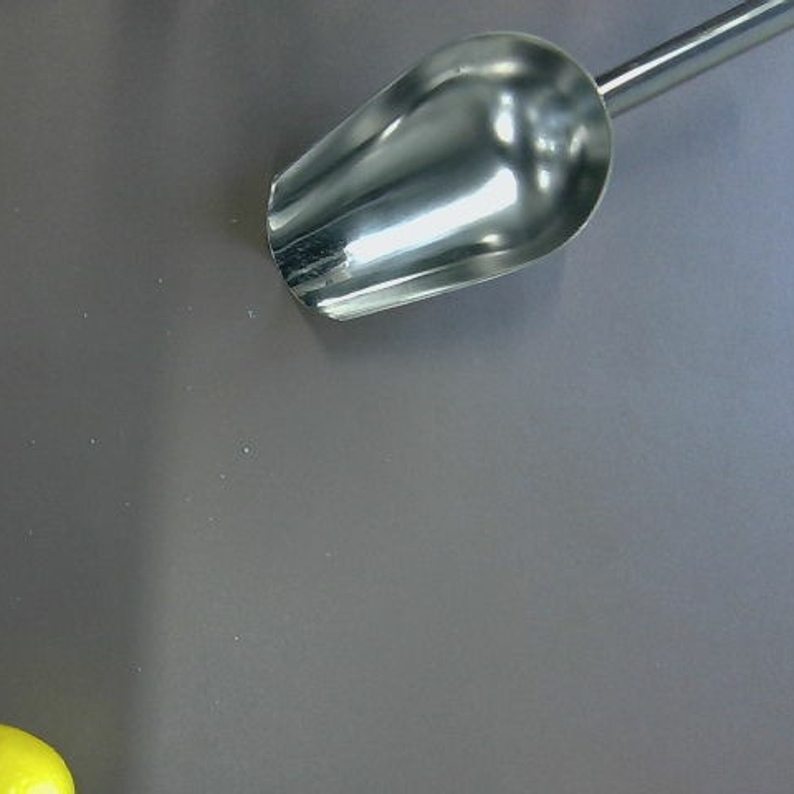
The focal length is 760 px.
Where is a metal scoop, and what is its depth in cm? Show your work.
Pixel: (444, 176)
Opposite edges: (472, 38), (598, 206)
Size in the image = sqrt((598 - 472)**2 + (206 - 38)**2) = 210 px
Physical size ~ 8.7 cm
Distance from the camera = focal length * physical size / size in the image = 760 * 8.7 / 210 = 31.5 cm
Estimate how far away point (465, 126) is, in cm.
32.6
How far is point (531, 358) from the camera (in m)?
0.355
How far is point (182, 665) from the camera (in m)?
0.351
